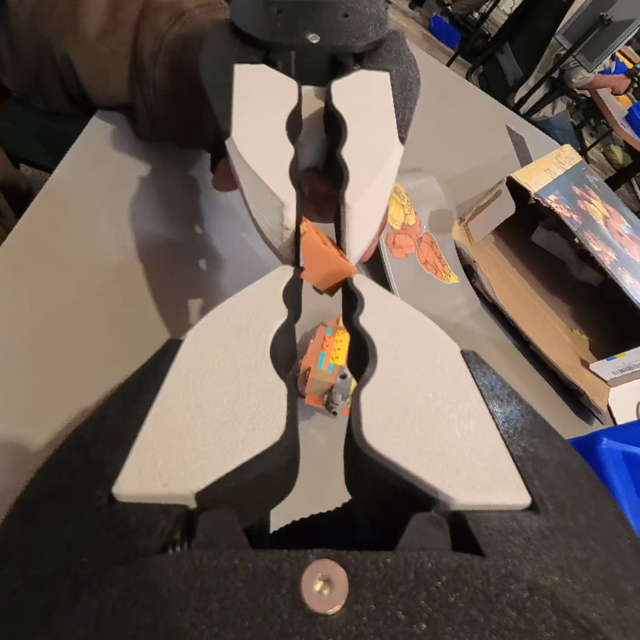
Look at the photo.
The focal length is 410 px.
the spot at x=424, y=277/the spot at x=171, y=71 closer to camera: The spot at x=171, y=71.
depth reading for the spot at x=530, y=54: 1.962 m.
distance the spot at x=560, y=108 to the spot at x=424, y=277: 2.532 m.
Distance (the spot at x=185, y=245, the spot at x=246, y=466): 0.244 m.
further back: the spot at x=560, y=108 or the spot at x=566, y=416: The spot at x=560, y=108.
the spot at x=185, y=245 camera distance: 0.285 m.
the spot at x=246, y=466 distance from viewpoint: 0.069 m.
